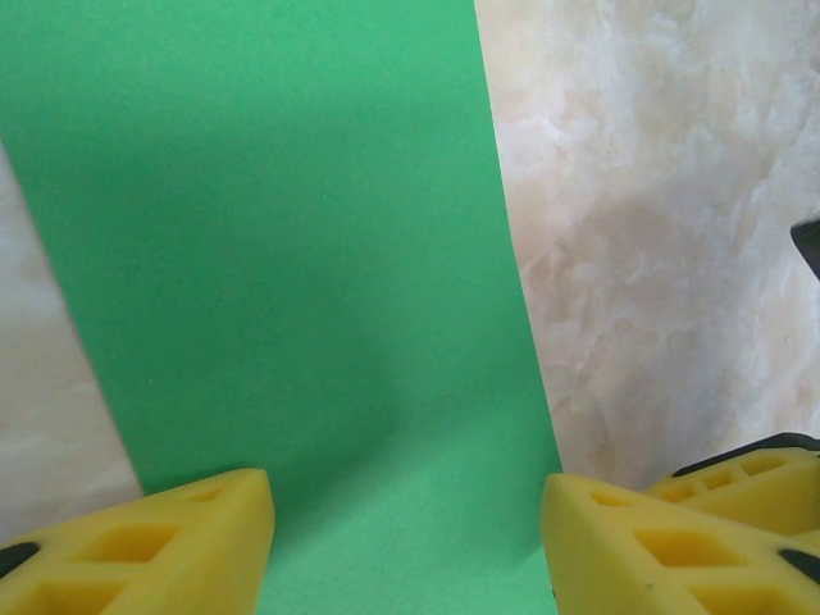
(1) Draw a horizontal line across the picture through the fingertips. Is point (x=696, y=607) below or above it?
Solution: below
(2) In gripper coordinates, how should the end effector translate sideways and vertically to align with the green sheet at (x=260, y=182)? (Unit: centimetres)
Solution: 2.7 left, 5.3 up
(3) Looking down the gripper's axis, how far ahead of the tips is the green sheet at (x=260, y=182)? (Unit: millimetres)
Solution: 24
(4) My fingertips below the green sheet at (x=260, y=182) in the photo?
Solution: yes
